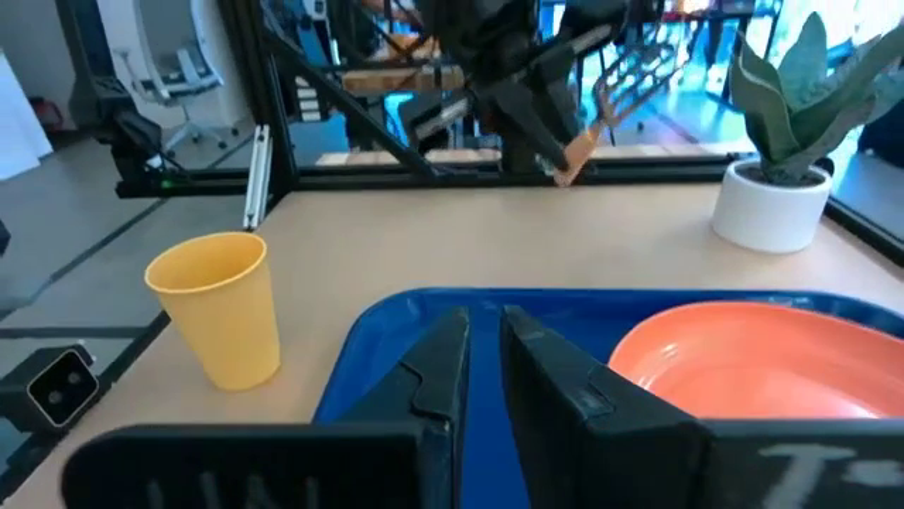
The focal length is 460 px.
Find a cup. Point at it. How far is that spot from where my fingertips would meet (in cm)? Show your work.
Where the fingertips would meet: pixel (495, 332), depth: about 10.9 cm
Cup: pixel (218, 299), depth: about 30.3 cm
Ahead = object depth - fingertip depth = 30.3 - 10.9 = 19.4 cm
Right of the fingertips: about -16.4 cm
Down from the fingertips: about 1.1 cm
Total distance = sqrt(ahead^2 + right^2 + down^2) = sqrt(19.4^2 + (-16.4)^2 + 1.1^2) = 25.4 cm
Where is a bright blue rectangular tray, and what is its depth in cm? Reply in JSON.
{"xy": [591, 316], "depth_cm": 40.8}
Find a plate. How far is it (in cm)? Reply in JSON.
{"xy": [739, 359], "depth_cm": 34.7}
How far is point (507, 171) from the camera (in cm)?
67.7
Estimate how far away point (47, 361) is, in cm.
32.4
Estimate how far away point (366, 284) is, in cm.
48.1
